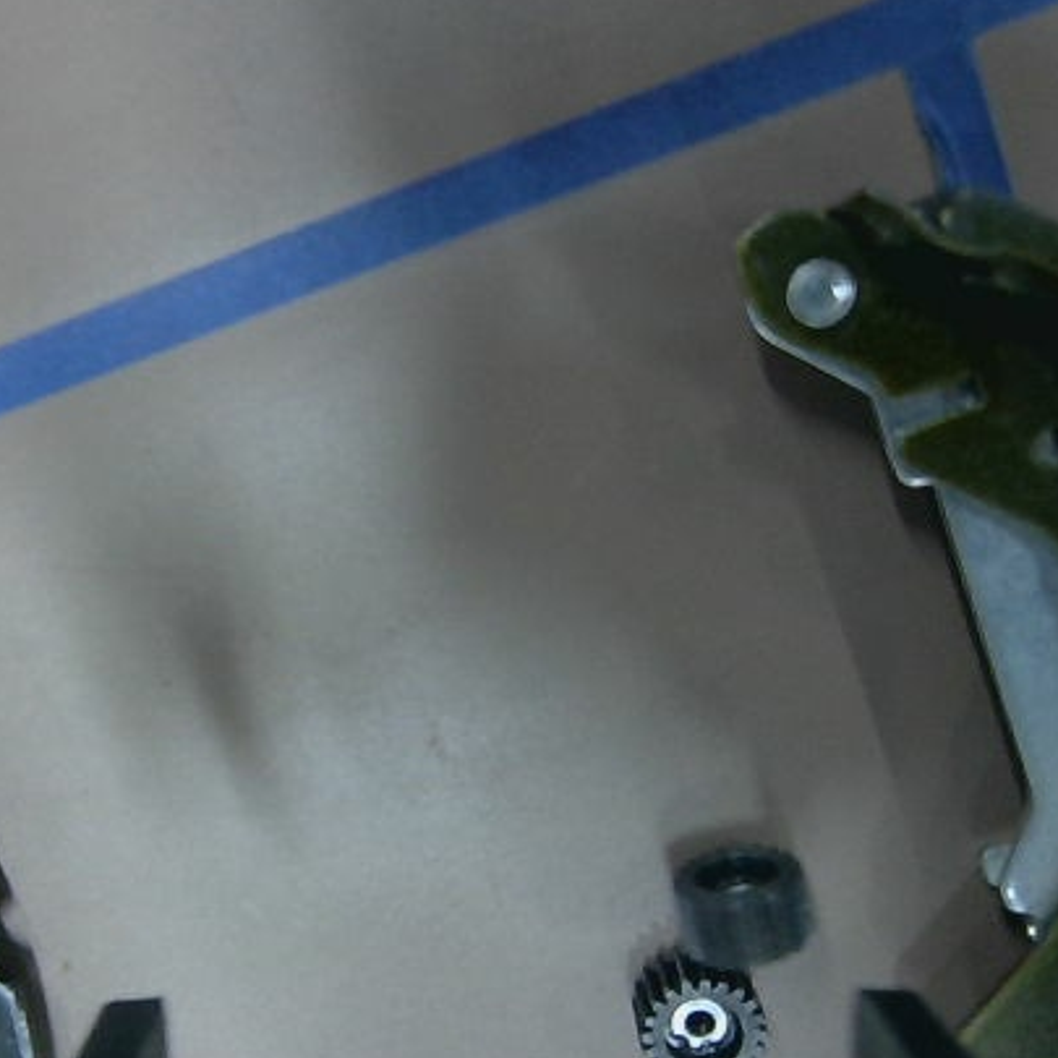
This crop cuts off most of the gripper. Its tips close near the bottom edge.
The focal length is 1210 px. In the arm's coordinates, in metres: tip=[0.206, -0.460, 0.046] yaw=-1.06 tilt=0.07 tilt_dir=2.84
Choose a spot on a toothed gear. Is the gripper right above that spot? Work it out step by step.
Toothed gear: pixel (701, 1020)
Where the gripper would land: (497, 877)
Gap right in the picture ~ 0.036 m
Gap up in the picture ~ -0.025 m
Picture right, in the arm's axes = (cos(yaw), sin(yaw)) = (cos(-1.06), sin(-1.06)) = (0.489, -0.872)
Picture up, in the arm's axes = (-sin(yaw), cos(yaw)) = (0.872, 0.489)
Move = gap right * picture right + gap up * picture up = 0.036 * (0.489, -0.872) + (-0.025) * (0.872, 0.489) = (-0.004, -0.044) m
New position = tip + move = (0.206, -0.460) + (-0.004, -0.044) = (0.202, -0.504) m
Length of the move = sqrt((-0.004)**2 + (-0.044)**2) = 0.044 m
Lined up (within 0.02 m)? 0.044 >= 0.02, so no
